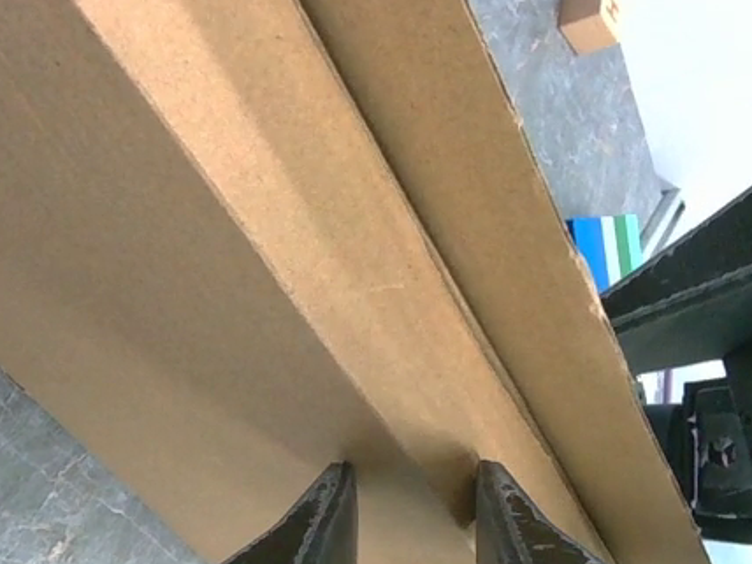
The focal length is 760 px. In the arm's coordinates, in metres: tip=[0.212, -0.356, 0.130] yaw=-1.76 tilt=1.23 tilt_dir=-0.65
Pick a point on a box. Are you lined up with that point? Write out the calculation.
Box: at (57, 120)
Where the gripper would land, going straight down: (233, 480)
Error right in the image ≈ -0.071 m
Error up in the image ≈ 0.050 m
Image right, in the arm's axes = (cos(yaw), sin(yaw)) = (cos(-1.76), sin(-1.76)) = (-0.188, -0.982)
Image up, in the arm's axes = (-sin(yaw), cos(yaw)) = (0.982, -0.188)
Move = error right × image right + error up × image up = -0.071 × (-0.188, -0.982) + 0.050 × (0.982, -0.188) = (0.062, 0.060) m
Target = tip + move = (0.212, -0.356) + (0.062, 0.060) = (0.274, -0.296) m
Length of the move = √(0.062² + 0.060²) = 0.086 m
Lined up (within 0.02 m)? 0.086 ≥ 0.02, so no
